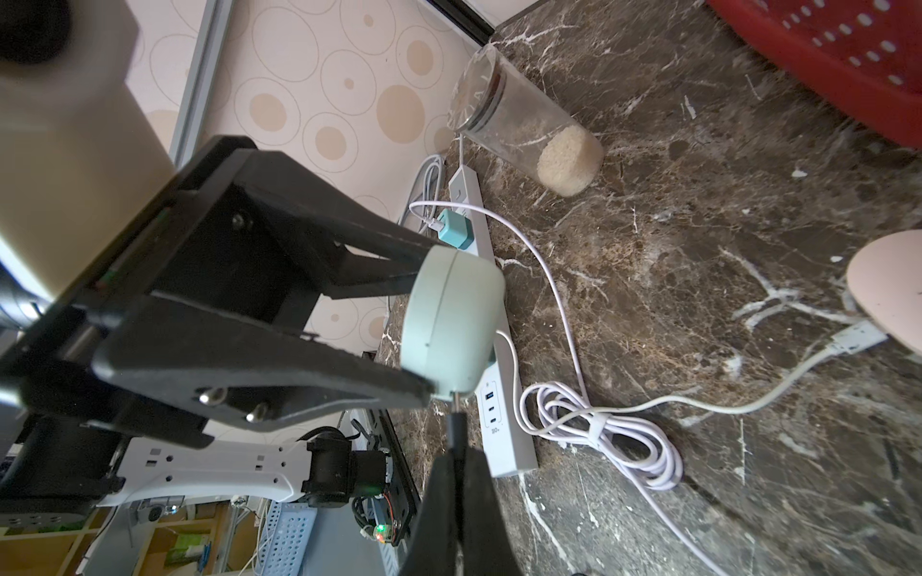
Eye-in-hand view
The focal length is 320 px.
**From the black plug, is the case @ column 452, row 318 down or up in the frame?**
up

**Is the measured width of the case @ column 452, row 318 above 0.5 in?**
yes

